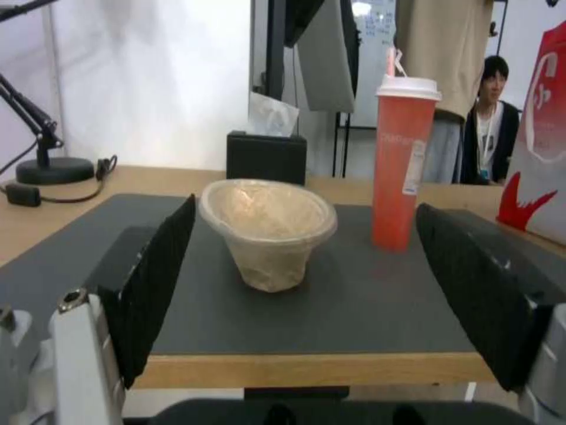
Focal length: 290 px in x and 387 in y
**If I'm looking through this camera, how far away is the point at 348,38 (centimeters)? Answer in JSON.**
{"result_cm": 182.1}

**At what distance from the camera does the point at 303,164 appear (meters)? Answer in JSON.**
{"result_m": 0.719}

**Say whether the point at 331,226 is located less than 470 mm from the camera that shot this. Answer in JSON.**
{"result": true}

